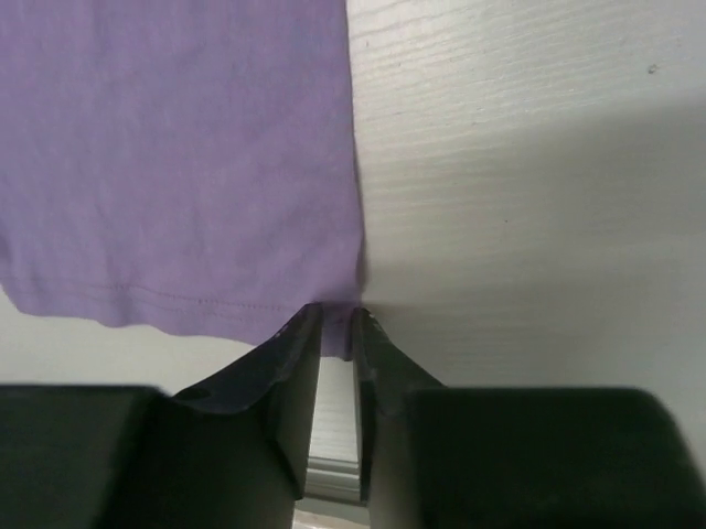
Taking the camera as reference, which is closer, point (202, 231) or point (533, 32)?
point (533, 32)

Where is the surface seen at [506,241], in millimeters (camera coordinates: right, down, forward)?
(42, -8, 119)

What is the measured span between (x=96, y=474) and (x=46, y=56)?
0.16m

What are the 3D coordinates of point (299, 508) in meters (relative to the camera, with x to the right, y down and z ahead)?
(-0.026, 0.114, 0.206)

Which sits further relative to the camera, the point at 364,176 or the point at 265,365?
the point at 364,176

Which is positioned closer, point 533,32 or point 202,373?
point 533,32

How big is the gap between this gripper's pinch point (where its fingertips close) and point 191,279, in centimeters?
6.1

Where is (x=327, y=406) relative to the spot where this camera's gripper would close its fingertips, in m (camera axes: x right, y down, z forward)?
(-0.004, 0.038, 0.025)

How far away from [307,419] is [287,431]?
0.04 meters

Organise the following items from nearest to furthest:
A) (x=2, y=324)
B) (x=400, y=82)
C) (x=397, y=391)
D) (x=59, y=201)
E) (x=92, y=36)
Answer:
(x=397, y=391)
(x=400, y=82)
(x=92, y=36)
(x=59, y=201)
(x=2, y=324)

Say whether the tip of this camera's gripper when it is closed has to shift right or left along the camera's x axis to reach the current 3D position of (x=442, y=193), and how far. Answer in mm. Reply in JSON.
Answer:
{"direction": "right", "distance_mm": 31}

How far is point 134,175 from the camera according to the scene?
15.3 centimetres

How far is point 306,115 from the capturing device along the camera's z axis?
12.2 cm

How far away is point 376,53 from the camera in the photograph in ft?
0.35

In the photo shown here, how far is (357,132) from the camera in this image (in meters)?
0.12

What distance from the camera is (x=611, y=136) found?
0.10 meters

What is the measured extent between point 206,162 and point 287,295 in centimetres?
5.2

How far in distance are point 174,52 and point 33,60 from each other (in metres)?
0.06

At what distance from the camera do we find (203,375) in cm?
19.2

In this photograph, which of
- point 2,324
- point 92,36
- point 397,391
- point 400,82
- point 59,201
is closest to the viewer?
point 397,391

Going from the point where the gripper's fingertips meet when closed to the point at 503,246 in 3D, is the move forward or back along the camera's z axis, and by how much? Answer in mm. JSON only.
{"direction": "back", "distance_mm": 30}

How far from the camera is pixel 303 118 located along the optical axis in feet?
0.40

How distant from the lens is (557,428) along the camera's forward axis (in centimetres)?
3.3

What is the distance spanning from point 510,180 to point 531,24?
0.116ft

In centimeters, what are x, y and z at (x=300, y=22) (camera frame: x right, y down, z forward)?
(-1.4, -6.4, 11.1)

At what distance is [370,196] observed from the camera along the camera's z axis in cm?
12.6

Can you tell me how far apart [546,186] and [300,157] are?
0.07 m
